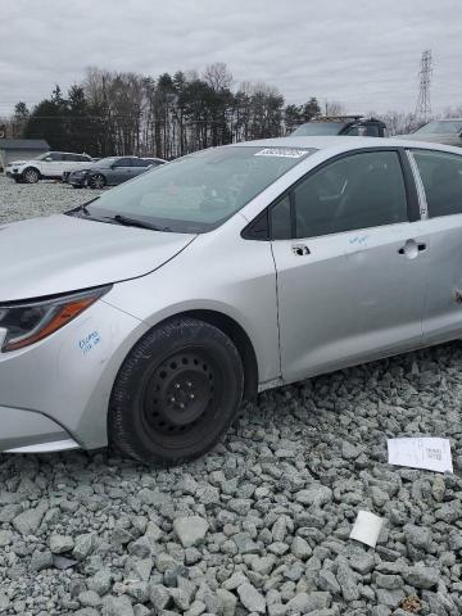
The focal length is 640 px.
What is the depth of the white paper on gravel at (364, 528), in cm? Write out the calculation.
Endpoints: (373, 513), (361, 543)
Real span ~ 13.6 cm
Span in the image = sqrt((373 - 361)**2 + (543 - 513)**2) = 32 px
Distance = focal length * real span / span in the image = 640 * 13.6 / 32 = 272.0 cm
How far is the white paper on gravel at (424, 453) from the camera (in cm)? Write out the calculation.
Endpoints: (387, 453), (452, 455)
Real span ~ 33.2 cm
Span in the image = sqrt((452 - 387)**2 + (455 - 453)**2) = 65 px
Distance = focal length * real span / span in the image = 640 * 33.2 / 65 = 326.9 cm
